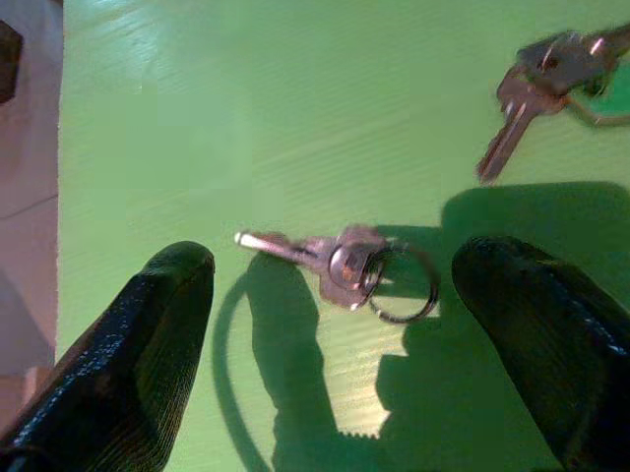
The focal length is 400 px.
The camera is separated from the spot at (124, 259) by 14.9 cm.
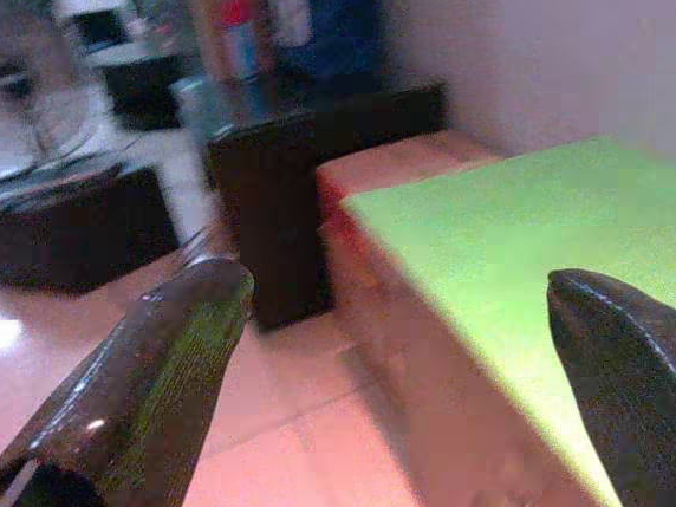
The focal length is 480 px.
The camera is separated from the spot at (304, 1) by 100.6 cm.
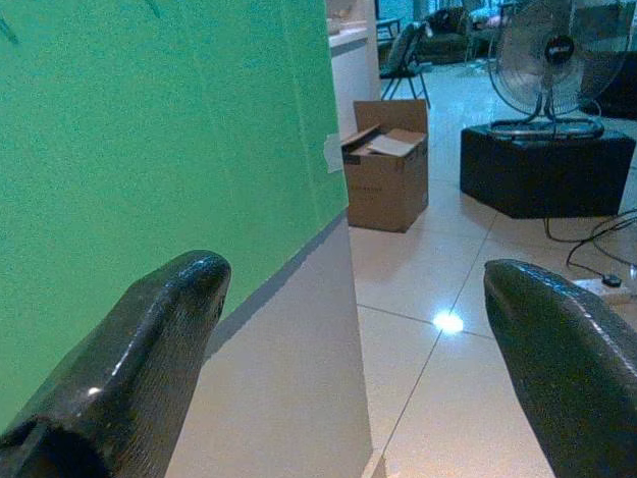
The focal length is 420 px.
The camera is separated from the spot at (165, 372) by 7.0 cm.
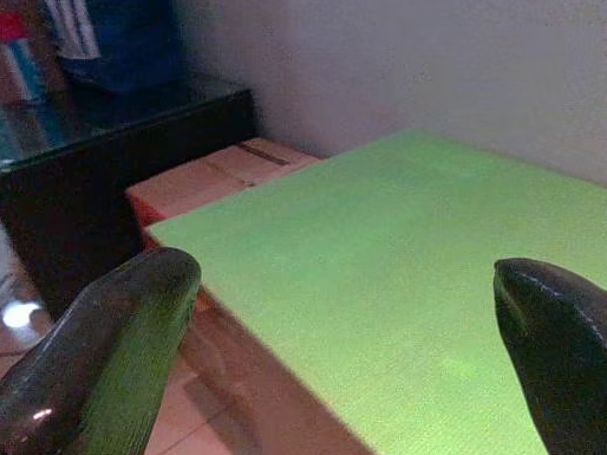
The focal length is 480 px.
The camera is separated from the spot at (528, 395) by 8.9 cm.
